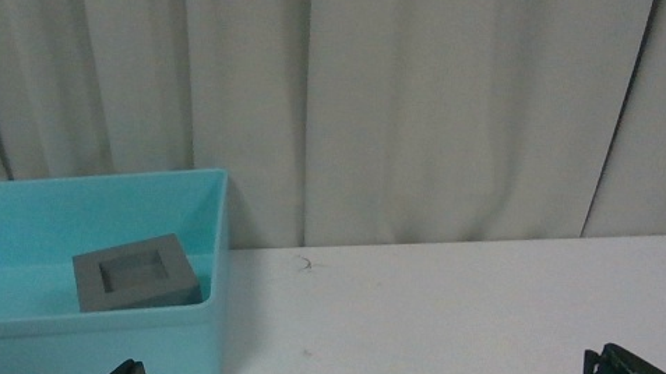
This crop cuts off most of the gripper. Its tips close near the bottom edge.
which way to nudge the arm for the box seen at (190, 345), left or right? Left
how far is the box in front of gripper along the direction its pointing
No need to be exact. 23cm
